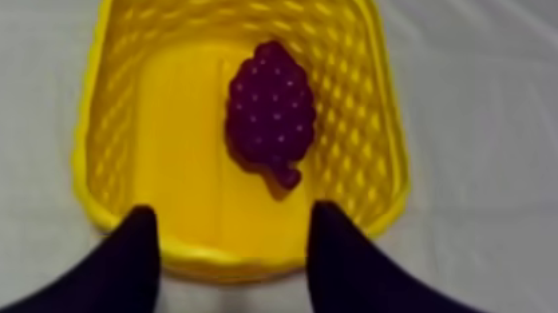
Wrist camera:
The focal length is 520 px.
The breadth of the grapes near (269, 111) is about 6 cm.
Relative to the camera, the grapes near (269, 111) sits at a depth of 34 cm.
